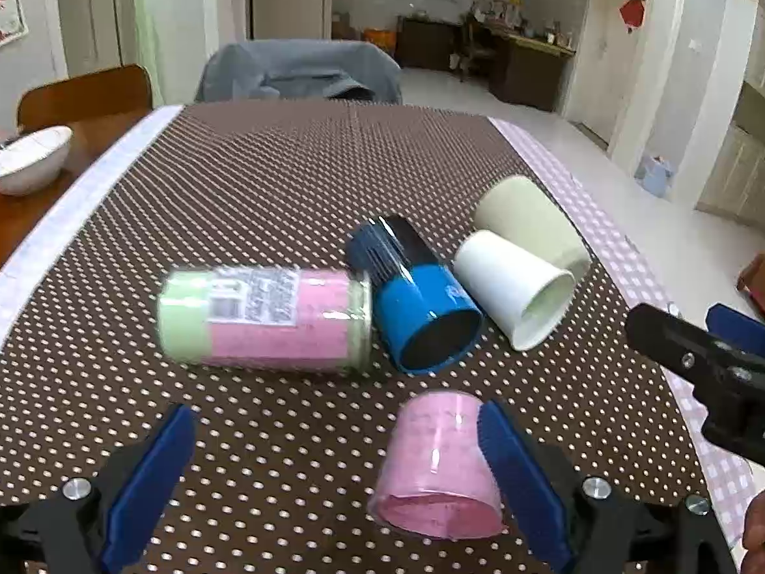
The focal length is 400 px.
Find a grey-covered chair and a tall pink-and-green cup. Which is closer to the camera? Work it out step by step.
Grey-covered chair: at (299, 71), depth: about 87.7 cm
Tall pink-and-green cup: at (266, 325), depth: about 23.3 cm
Depths: 23.3 < 87.7
Closer: tall pink-and-green cup
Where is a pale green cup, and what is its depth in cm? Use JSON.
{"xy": [530, 224], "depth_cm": 32.0}
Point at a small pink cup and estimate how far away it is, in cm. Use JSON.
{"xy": [439, 472], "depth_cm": 16.8}
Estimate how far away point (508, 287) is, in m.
0.276
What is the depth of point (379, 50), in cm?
85.1
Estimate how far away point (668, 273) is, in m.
1.597
